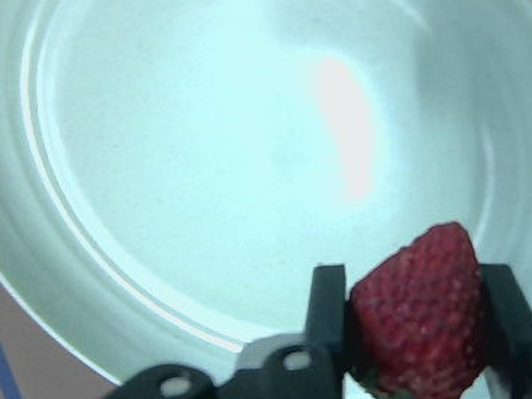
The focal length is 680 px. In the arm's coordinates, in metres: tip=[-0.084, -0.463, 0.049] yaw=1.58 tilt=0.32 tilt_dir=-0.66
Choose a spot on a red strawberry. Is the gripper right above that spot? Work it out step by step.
Red strawberry: at (416, 306)
Spot straight below the gripper: (414, 306)
Offset right in the image ~ 0.003 m
Offset up in the image ~ 0.016 m
Image right, in the arm's axes = (cos(yaw), sin(yaw)) = (cos(1.58), sin(1.58)) = (-0.009, 1.000)
Image up, in the arm's axes = (-sin(yaw), cos(yaw)) = (-1.000, -0.009)
Move = offset right * image right + offset up * image up = 0.003 * (-0.009, 1.000) + 0.016 * (-1.000, -0.009) = (-0.016, 0.003) m
Target = tip + move = (-0.084, -0.463) + (-0.016, 0.003) = (-0.100, -0.460) m
Distance to move = sqrt((-0.016)**2 + 0.003**2) = 0.016 m
Lined up (within 0.02 m)? 0.016 < 0.02, so yes
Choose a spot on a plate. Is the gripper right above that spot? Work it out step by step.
Plate: at (226, 63)
Spot straight below the gripper: (414, 306)
Offset right in the image ~ -0.062 m
Offset up in the image ~ 0.041 m
Image right, in the arm's axes = (cos(yaw), sin(yaw)) = (cos(1.58), sin(1.58)) = (-0.009, 1.000)
Image up, in the arm's axes = (-sin(yaw), cos(yaw)) = (-1.000, -0.009)
Move = offset right * image right + offset up * image up = -0.062 * (-0.009, 1.000) + 0.041 * (-1.000, -0.009) = (-0.040, -0.062) m
Target = tip + move = (-0.084, -0.463) + (-0.040, -0.062) = (-0.124, -0.525) m
Distance to move = sqrt((-0.040)**2 + (-0.062)**2) = 0.074 m
Lined up (within 0.02 m)? 0.074 >= 0.02, so no
